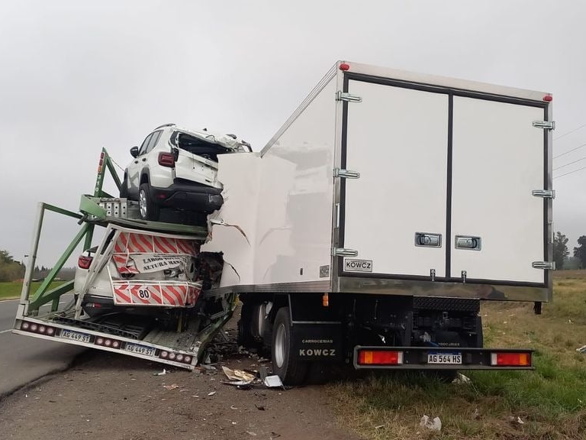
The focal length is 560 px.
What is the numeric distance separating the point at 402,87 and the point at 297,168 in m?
1.81

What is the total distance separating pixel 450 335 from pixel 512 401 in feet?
3.18

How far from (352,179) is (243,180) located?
4261mm

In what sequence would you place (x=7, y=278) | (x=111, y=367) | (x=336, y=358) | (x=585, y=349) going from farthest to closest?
(x=7, y=278) → (x=585, y=349) → (x=111, y=367) → (x=336, y=358)

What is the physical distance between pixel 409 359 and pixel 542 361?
4.40 meters

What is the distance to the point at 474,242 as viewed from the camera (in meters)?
5.84

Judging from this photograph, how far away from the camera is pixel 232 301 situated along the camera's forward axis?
1166 centimetres

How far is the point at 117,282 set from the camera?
8743 millimetres

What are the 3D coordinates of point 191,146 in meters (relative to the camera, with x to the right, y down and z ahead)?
(-1.89, -1.37, 10.60)

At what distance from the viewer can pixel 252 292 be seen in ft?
29.0

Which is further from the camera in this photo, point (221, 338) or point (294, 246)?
point (221, 338)

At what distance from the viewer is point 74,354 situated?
986 centimetres

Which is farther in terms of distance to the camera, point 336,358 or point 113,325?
point 113,325

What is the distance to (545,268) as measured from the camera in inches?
237

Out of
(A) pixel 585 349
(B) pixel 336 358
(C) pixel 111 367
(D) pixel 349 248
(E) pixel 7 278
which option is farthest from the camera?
(E) pixel 7 278

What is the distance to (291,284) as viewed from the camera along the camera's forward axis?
22.9 feet

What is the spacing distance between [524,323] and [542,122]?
11.5 meters

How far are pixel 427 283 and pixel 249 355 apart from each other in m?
5.64

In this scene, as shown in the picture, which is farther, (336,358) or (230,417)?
(336,358)

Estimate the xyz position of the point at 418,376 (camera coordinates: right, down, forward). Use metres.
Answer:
(1.61, 2.02, 7.20)

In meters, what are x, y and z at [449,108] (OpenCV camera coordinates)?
(1.67, -1.20, 5.97)

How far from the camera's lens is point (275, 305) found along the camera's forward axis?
26.7ft

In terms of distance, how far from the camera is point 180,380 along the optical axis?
7.70 metres
